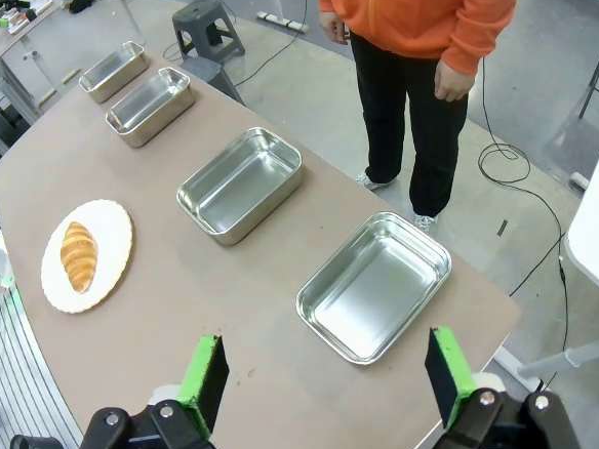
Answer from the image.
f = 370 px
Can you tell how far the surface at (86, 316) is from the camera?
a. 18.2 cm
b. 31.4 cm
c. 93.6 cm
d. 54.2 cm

d

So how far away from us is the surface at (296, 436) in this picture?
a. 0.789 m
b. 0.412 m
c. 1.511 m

b

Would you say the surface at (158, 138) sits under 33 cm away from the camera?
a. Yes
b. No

b

